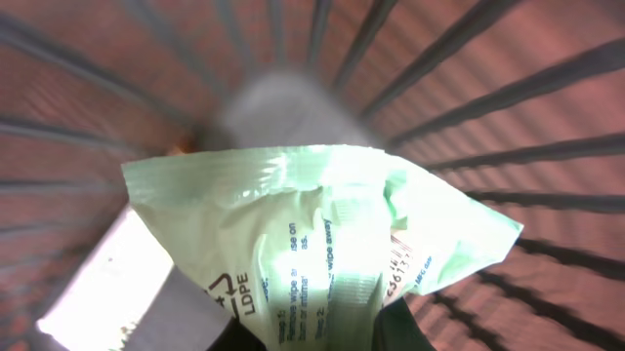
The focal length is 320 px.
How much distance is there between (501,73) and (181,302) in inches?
11.96

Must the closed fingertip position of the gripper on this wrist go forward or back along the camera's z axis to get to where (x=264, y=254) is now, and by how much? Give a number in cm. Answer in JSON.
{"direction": "back", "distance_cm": 1.8}

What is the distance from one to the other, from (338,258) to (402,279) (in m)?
0.019

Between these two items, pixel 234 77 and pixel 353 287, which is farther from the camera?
pixel 234 77

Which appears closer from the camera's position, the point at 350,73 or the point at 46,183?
the point at 46,183

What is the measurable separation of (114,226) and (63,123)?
0.151 meters

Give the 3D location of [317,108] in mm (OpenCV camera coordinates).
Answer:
(4, -63, 292)

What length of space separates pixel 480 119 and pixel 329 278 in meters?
0.138

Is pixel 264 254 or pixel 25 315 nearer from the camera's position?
pixel 264 254

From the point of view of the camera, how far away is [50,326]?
0.923ft

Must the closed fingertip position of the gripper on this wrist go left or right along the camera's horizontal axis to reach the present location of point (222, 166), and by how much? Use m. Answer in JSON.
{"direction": "left", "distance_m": 0.026}

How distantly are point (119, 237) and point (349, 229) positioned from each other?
26.9 cm

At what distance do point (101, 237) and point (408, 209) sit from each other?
29.1 centimetres

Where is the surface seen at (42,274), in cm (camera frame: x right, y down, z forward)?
(-21.8, 7.9, 25.3)

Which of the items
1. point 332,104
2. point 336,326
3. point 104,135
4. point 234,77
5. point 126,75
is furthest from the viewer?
point 332,104

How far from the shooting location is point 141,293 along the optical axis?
0.287m

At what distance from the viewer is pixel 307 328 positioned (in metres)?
0.072

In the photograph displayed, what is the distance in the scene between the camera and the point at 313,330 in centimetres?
7.2

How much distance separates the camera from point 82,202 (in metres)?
0.220

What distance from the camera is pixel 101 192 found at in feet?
0.757

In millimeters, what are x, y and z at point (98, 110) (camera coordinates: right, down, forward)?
(-116, -36, 169)

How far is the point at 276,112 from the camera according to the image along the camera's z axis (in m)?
0.291

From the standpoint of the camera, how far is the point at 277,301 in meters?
0.073

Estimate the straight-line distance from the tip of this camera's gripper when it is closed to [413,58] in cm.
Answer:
13.6

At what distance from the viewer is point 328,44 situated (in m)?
0.230

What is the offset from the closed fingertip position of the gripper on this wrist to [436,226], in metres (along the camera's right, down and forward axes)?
(0.039, -0.018, 0.004)

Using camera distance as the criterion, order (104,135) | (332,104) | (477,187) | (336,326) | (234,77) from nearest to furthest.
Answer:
(336,326) → (104,135) → (477,187) → (234,77) → (332,104)
